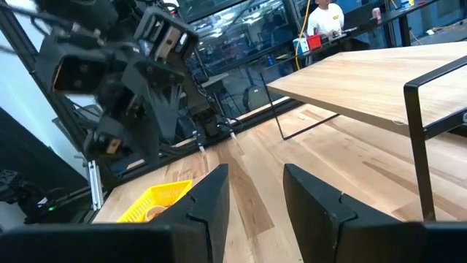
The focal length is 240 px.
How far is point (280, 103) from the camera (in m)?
0.85
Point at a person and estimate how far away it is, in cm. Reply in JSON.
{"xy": [326, 17], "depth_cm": 231.7}
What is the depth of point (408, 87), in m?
0.16
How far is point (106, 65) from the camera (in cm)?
23.2
